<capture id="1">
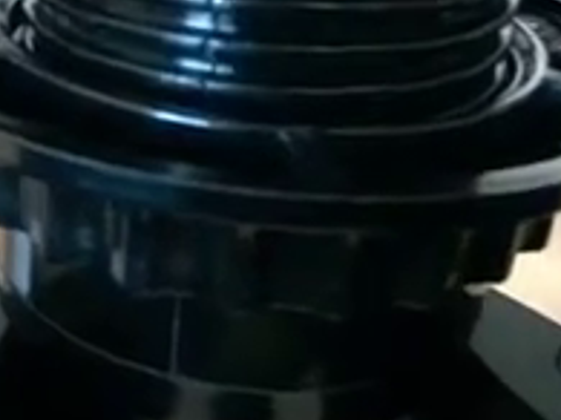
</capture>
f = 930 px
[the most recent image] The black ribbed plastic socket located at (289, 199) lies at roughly 2.4 inches from the camera.
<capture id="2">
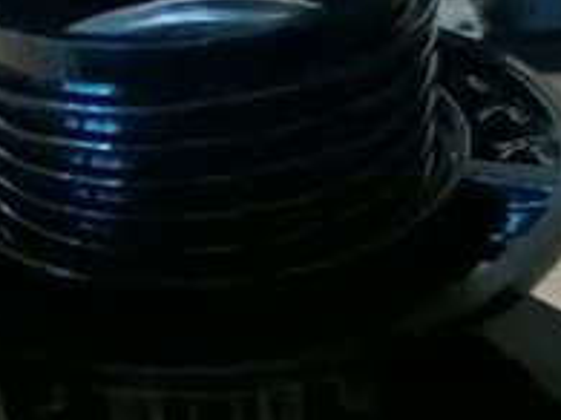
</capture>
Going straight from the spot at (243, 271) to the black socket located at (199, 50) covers 0.7 inches.
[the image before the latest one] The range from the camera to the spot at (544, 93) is 3.1 inches.
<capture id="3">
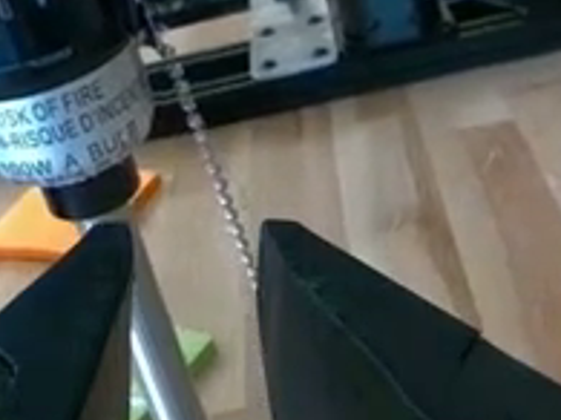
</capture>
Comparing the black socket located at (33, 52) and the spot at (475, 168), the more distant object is the spot at (475, 168).
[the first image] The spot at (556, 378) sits 2.9 inches from the camera.
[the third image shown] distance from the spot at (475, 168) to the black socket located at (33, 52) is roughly 12.4 inches
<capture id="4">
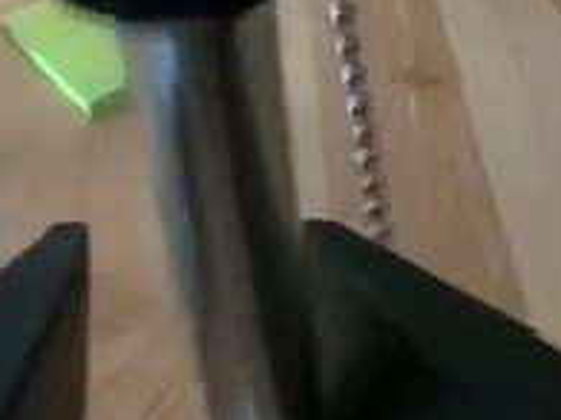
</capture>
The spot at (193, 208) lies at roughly 3.0 inches from the camera.
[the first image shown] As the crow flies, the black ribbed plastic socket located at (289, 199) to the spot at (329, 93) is 0.4 inches.
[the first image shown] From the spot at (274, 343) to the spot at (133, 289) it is 0.5 inches.
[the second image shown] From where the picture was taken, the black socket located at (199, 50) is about 2.7 inches away.
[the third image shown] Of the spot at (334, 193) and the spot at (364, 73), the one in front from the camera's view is the spot at (334, 193).
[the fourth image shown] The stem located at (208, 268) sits 3.1 inches from the camera.
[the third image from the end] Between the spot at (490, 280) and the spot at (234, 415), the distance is 0.9 inches.
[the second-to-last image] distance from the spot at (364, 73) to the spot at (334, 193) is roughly 4.1 inches
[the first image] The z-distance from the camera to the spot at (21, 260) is 2.9 inches.
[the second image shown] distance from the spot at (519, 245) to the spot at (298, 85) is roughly 0.9 inches
